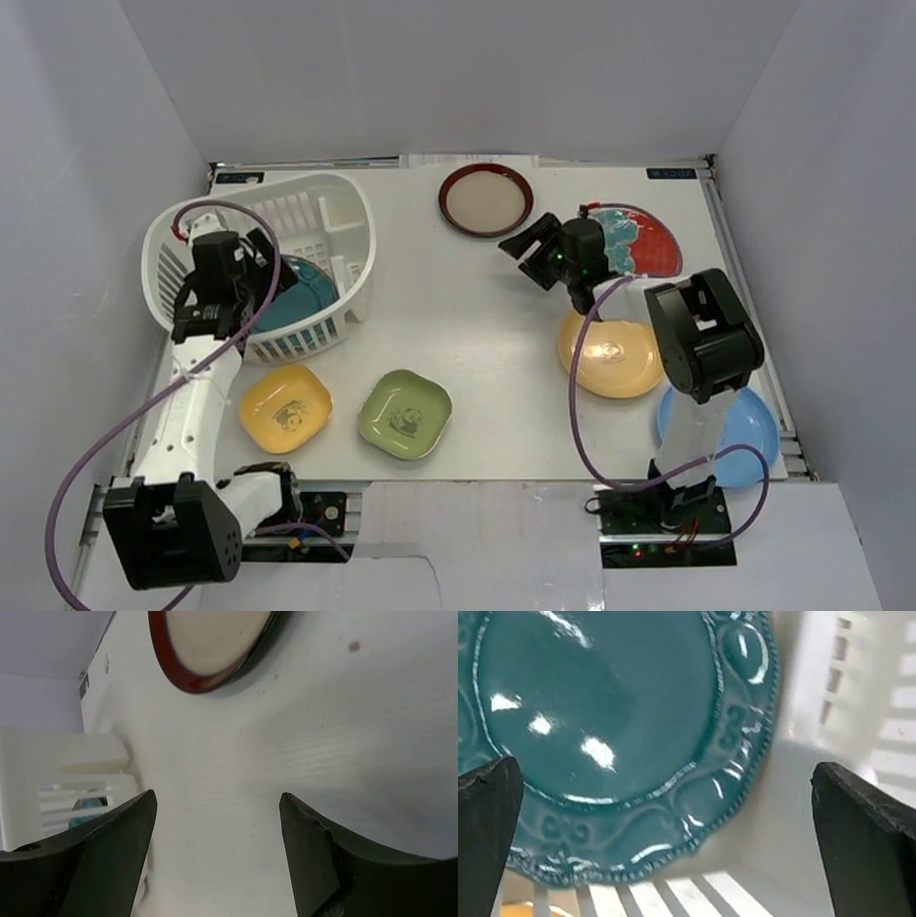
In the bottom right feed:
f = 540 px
[request] Tell me how much farther the gripper must advance to line up with the scalloped teal plate at 584,653. Measure in cm. Format: JSON
[reply] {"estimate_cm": 10.4}
[request] In this picture, the scalloped teal plate at 584,653 is left of the gripper or right? Format: JSON
[reply] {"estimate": "left"}
